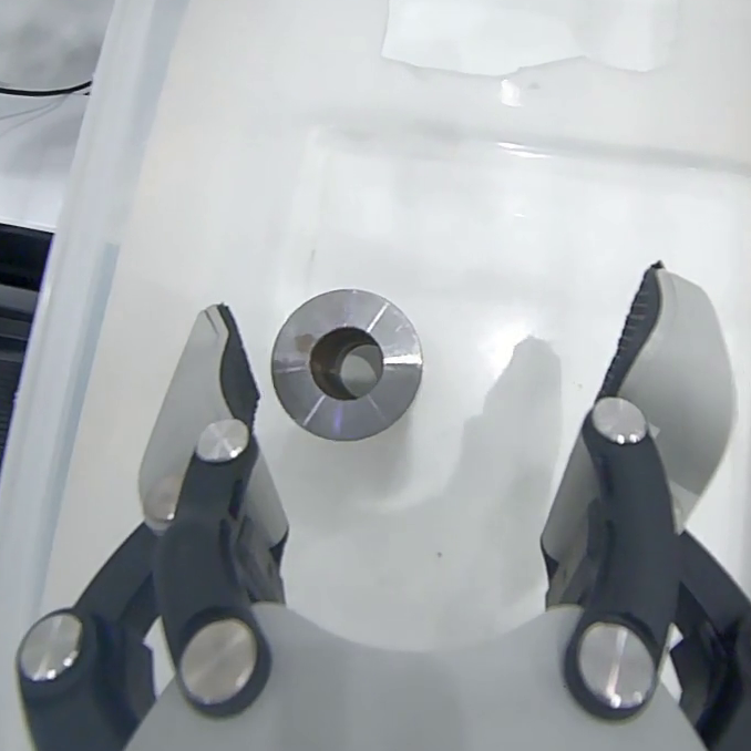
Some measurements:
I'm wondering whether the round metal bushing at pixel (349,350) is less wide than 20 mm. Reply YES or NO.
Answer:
NO
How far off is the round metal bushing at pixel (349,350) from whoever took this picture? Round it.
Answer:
5 in
